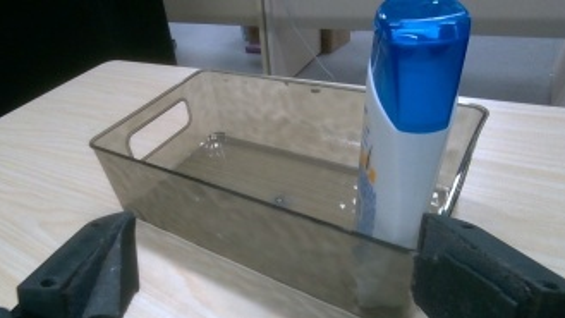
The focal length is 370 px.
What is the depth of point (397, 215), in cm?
17.2
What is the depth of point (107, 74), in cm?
63.5
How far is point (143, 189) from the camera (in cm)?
29.3
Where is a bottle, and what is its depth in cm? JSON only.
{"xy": [421, 26], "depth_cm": 13.4}
